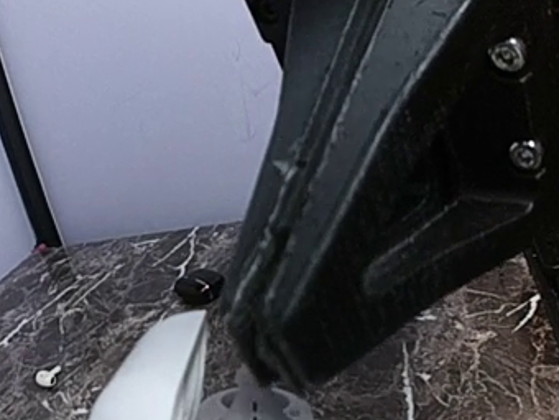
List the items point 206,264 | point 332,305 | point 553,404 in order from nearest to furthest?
point 332,305, point 553,404, point 206,264

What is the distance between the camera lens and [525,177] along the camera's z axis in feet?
0.34

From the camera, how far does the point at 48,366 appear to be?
0.51 metres

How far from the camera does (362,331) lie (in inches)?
3.19

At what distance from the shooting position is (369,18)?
92 millimetres

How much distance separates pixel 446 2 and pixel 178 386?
0.07m

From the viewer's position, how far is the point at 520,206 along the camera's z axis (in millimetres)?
104

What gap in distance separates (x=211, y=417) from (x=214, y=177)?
2.483ft

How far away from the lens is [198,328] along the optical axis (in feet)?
0.34

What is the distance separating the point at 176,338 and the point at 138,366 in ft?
0.05

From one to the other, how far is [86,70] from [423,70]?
32.51 inches

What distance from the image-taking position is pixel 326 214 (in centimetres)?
7.4

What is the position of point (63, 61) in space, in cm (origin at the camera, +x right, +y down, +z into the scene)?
(-33.5, -23.4, 81.9)

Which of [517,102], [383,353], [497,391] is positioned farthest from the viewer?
[383,353]

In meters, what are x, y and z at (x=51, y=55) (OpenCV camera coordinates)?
(-0.355, -0.247, 0.818)

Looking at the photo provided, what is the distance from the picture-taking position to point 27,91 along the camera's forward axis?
2.800 ft

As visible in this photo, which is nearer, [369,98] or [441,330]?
[369,98]

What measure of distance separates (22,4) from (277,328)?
89.9 centimetres

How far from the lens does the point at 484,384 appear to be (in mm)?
358

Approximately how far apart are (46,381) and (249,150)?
0.45 meters

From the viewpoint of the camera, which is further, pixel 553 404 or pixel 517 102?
pixel 553 404

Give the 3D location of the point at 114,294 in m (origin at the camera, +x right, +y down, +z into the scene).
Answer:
(-0.192, 0.097, 0.634)

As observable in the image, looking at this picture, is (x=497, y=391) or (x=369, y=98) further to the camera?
(x=497, y=391)
